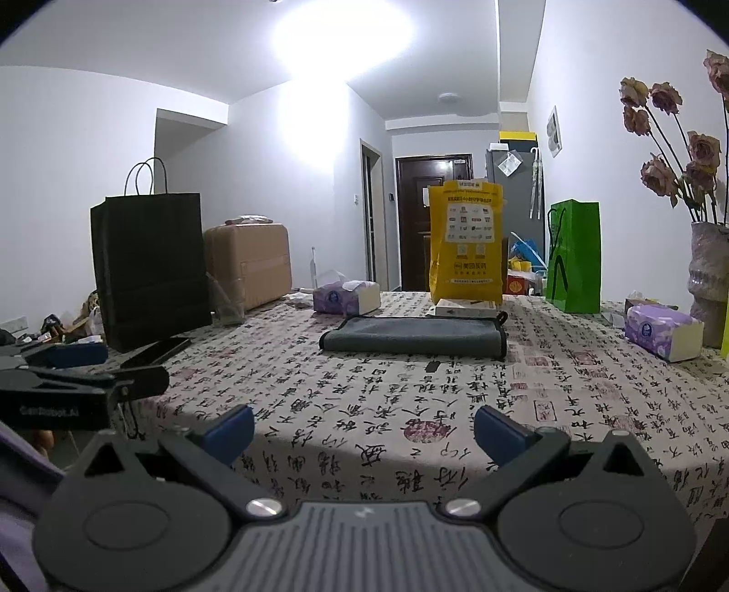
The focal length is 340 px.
Is the spot at pixel (x=337, y=329) set back farther from the camera than the spot at pixel (x=246, y=106)? (yes/no)
no

Range to the spot at pixel (x=255, y=139)? Roughly is fine.
10 feet

Is the spot at pixel (x=505, y=68) or the spot at pixel (x=263, y=134) the nearer one?
the spot at pixel (x=505, y=68)

Along the viewing direction, how far away is the spot at pixel (x=141, y=330)? Roughly is fine.
2 feet

